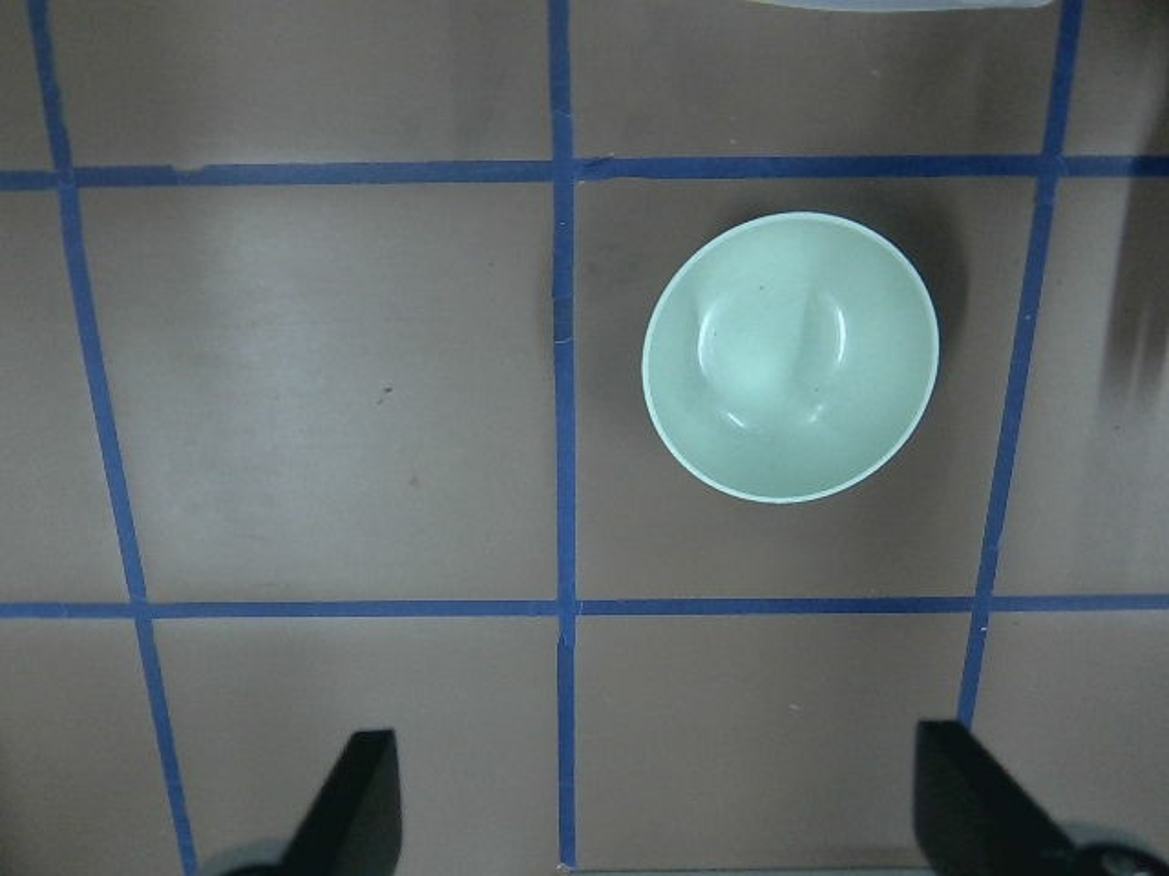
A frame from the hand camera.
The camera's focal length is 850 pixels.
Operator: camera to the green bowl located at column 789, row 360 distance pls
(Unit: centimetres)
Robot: 43.7
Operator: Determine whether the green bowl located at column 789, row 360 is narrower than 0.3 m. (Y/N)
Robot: Y.
